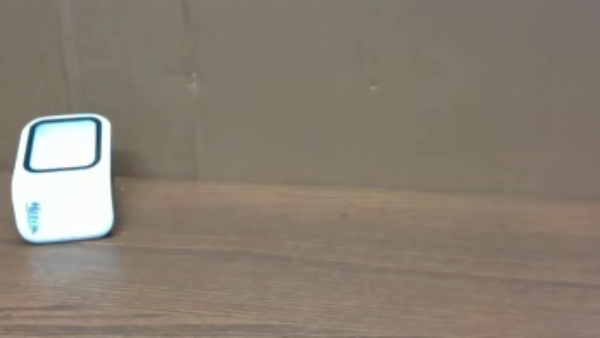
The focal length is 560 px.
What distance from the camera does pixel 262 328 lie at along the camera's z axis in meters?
0.401

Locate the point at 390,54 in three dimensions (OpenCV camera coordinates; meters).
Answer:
(0.089, -0.115, 0.582)

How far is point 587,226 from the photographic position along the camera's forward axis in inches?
22.14

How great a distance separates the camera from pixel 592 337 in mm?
406

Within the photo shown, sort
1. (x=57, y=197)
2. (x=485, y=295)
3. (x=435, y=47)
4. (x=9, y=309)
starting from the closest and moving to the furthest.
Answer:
1. (x=9, y=309)
2. (x=485, y=295)
3. (x=57, y=197)
4. (x=435, y=47)

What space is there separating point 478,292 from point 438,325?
6.0cm

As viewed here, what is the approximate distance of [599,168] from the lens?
23.76 inches

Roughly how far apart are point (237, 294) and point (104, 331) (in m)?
0.106

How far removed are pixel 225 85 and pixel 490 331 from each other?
1.190 ft

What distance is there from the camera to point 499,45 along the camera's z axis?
569 mm

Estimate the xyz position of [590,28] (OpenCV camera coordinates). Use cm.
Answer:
(26.9, -13.0, 55.6)

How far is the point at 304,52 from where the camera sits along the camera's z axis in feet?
1.932

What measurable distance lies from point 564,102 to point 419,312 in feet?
0.949

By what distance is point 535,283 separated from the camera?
46.6cm

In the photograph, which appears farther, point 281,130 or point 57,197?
point 281,130

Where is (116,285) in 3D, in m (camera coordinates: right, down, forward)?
(-0.151, 0.096, 0.443)

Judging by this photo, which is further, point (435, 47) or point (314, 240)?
point (435, 47)

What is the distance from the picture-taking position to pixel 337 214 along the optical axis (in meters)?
0.575

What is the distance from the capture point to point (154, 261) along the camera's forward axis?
0.482 m

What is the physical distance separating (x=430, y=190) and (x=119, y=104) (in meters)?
0.362

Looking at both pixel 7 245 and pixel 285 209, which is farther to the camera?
pixel 285 209

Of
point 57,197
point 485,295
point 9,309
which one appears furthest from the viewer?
point 57,197

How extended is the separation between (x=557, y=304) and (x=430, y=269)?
9.7cm
